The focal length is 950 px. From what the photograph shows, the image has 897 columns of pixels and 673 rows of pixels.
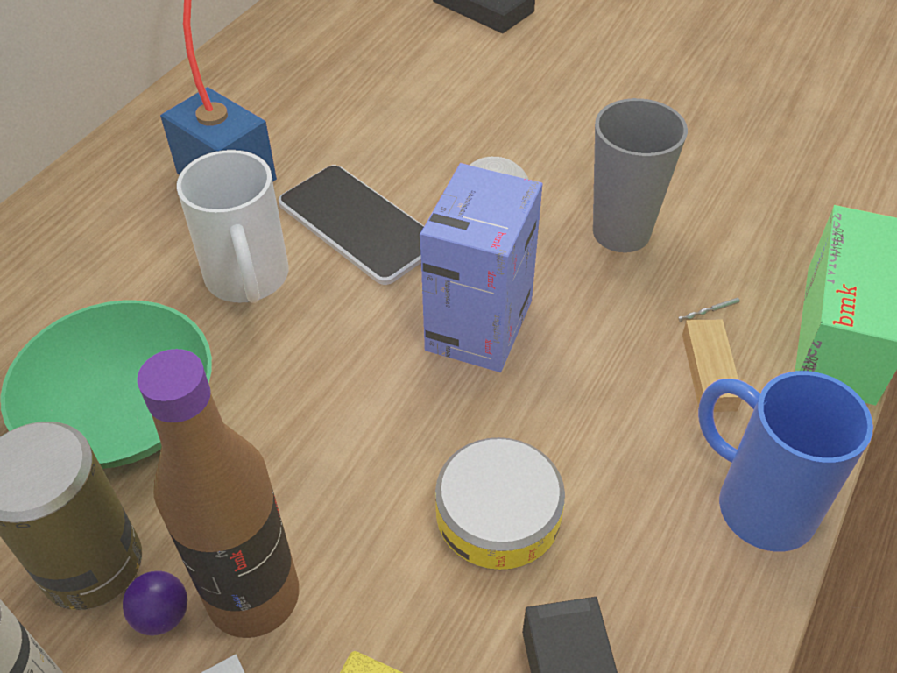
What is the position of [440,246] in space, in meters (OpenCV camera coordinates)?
(-0.006, -0.061, 0.647)

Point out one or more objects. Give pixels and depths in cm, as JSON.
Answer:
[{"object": "phone", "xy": [356, 223], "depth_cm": 82.3}]

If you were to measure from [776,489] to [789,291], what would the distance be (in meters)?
0.251

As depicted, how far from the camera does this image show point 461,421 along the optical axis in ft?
2.295

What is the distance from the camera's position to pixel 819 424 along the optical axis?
0.614 meters

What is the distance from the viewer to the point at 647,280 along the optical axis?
0.788 m

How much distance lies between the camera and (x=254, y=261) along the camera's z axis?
74.6 centimetres

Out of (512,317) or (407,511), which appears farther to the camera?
(512,317)

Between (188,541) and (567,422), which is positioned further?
(567,422)

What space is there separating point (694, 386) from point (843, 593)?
0.762 metres

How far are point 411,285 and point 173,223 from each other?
223 mm

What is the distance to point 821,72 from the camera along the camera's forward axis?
0.973 metres

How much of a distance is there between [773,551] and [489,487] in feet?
0.635

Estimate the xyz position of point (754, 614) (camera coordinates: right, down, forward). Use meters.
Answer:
(0.194, 0.176, 0.603)

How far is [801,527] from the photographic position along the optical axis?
60.6cm

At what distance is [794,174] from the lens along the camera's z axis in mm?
872

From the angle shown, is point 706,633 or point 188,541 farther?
point 706,633

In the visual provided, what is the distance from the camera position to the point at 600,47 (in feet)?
3.292
